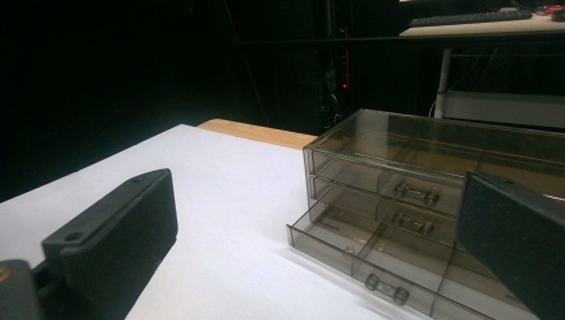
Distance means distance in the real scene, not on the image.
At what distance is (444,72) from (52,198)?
163.5 cm

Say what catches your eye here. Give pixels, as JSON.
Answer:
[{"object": "bottom drawer", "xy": [373, 256]}]

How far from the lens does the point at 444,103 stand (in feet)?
5.154

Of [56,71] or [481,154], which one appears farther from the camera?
[56,71]

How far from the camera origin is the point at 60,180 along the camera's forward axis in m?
0.527

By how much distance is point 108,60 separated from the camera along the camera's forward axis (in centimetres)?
91.7

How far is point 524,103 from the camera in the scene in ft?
4.612

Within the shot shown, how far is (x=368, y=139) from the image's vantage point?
0.357 m

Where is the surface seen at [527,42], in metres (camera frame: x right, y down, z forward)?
(0.702, -0.337, 0.825)

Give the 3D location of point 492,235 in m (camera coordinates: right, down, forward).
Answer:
(0.056, 0.020, 0.076)

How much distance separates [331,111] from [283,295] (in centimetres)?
195.5

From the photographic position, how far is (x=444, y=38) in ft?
3.047

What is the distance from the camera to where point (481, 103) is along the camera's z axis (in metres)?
1.511

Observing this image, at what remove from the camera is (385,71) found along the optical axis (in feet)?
6.464

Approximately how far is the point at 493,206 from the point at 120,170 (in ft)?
1.930

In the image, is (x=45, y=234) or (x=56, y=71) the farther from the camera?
(x=56, y=71)

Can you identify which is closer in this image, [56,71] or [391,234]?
[391,234]

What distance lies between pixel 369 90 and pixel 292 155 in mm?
1773
